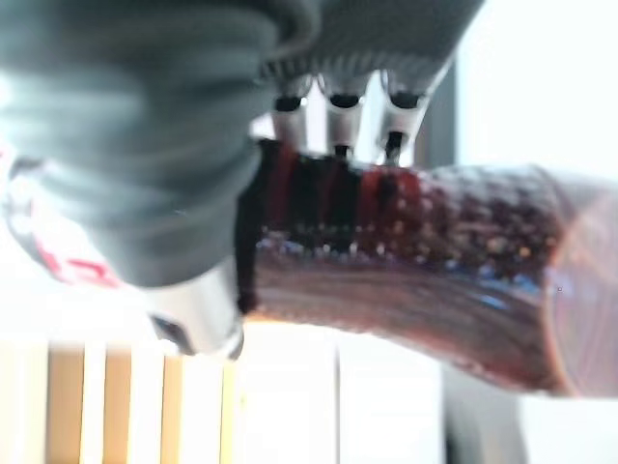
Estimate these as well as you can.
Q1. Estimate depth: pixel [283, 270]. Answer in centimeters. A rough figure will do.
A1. Estimated at 9 centimeters.

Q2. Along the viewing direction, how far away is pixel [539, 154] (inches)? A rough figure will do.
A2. The camera is 10 inches from pixel [539, 154].

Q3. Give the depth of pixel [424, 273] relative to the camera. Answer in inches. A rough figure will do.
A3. Somewhere near 3 inches.

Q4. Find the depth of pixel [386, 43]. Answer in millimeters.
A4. About 60 millimeters.

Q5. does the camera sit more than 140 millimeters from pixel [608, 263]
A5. no

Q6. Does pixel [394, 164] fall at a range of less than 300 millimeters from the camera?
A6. yes

